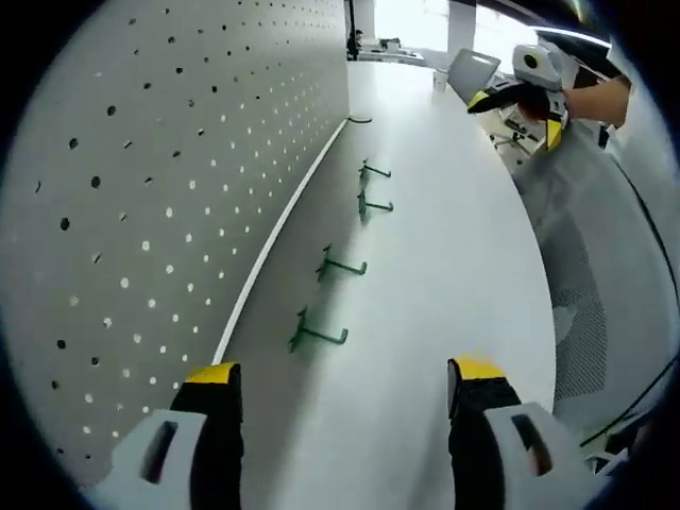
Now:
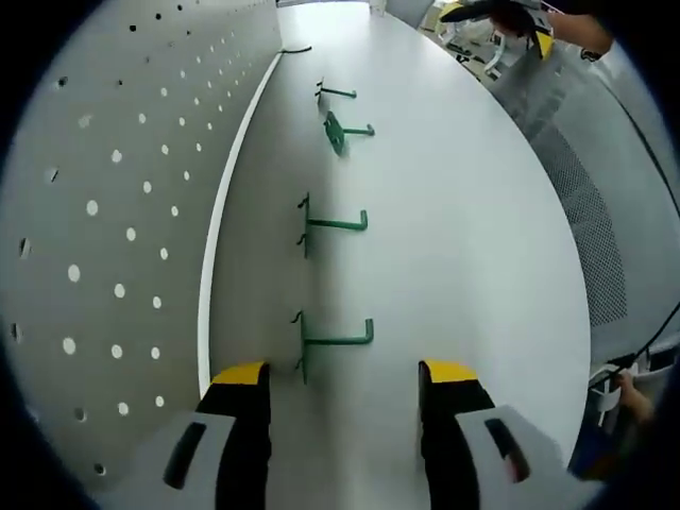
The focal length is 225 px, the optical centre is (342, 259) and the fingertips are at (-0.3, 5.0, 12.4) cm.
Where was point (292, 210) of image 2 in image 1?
[318, 251]
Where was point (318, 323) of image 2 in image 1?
[313, 321]
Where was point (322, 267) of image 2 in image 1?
[327, 290]
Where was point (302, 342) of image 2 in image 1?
[299, 328]
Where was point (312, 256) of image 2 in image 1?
[323, 282]
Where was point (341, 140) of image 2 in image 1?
[364, 212]
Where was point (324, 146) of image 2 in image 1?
[354, 213]
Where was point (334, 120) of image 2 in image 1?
[363, 196]
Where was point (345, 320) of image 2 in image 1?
[331, 325]
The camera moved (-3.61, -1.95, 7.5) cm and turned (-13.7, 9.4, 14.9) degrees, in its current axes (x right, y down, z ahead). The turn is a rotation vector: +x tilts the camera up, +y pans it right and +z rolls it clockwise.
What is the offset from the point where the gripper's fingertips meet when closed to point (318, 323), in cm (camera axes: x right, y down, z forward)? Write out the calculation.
Same point in image 1: (313, 321)
Lens distortion: small
With the camera's turn undone = (313, 321) rotated by (13.7, -9.4, -14.9) degrees = (287, 277)
Disparity in y = 277 - 323 = -46 px
Pixels from centre = 277 - 259 = 18 px
Depth = (focal length * move down - pixels from centre * move ahead) / disparity = (225 * (-1.95) - 18 * 7.5) / (-46) = (-438.75 - 135) / (-46) = -573.75 / (-46) = 12.5 cm
Right of the camera ≈ -1.4 cm
Down from the camera ≈ 3.7 cm
From the fingertips = (right, down, depth) - fingertips = (-1.4, 3.7, 12.5) - (-0.3, 5.0, 12.4) = (-1.1, -1.3, 0.1) cm
Between the fingers? maybe
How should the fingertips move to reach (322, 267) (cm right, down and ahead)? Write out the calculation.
Same point in image 1: (327, 290)
Lens distortion: small
With the camera's turn undone = (327, 290) rotated by (13.7, -9.4, -14.9) degrees = (291, 244)
Disparity in x = 291 - 322 = -31 px
Pixels from centre = 291 - 342 = -51 px
Depth = (focal length * move right - pixels from centre * move ahead) / disparity = (225 * (-3.61) - (-51) * 7.5) / (-31) = (-812.25 - (-382.5)) / (-31) = -429.75 / (-31) = 13.9 cm
Right of the camera = (x - centre x) * depth / focal length = (322 - 342) * 13.9 / 225 = -1.2 cm
Down from the camera = (y - centre y) * depth / focal length = (267 - 259) * 13.9 / 225 = 0.5 cm
From the fingertips = (right, down, depth) - fingertips = (-1.2, 0.5, 13.9) - (-0.3, 5.0, 12.4) = (-0.9, -4.5, 1.5) cm
Between the fingers? no
